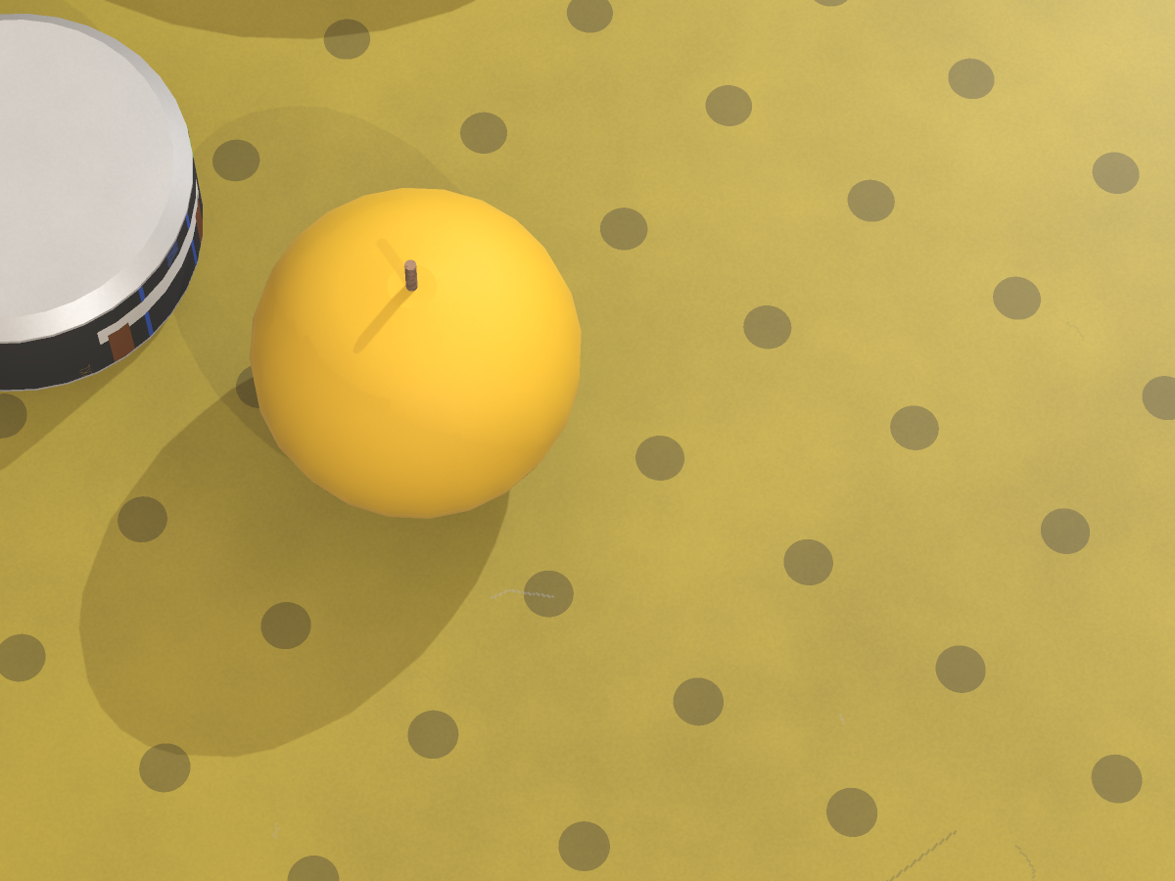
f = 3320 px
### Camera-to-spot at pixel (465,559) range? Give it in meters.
Somewhere near 0.757 m.

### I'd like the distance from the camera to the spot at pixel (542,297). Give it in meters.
Estimated at 0.721 m.

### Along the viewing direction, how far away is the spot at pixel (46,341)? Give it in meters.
I'd say 0.746 m.

